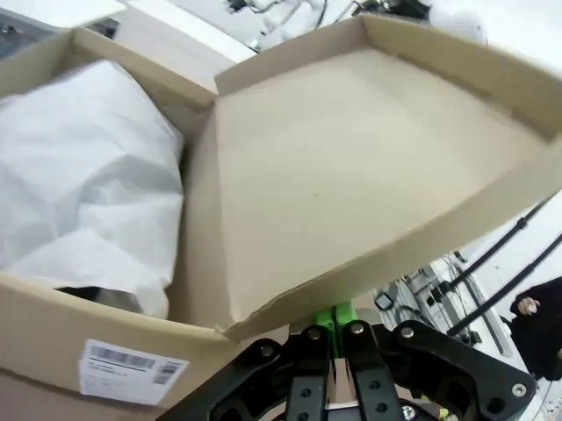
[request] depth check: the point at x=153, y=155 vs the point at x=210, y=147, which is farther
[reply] point at x=210, y=147
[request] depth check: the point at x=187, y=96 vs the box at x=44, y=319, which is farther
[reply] point at x=187, y=96
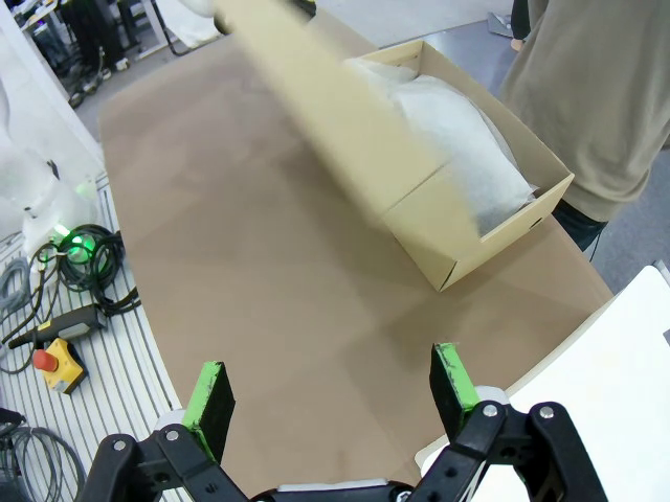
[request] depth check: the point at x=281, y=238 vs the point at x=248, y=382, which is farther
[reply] point at x=281, y=238
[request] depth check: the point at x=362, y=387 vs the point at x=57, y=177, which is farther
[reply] point at x=57, y=177
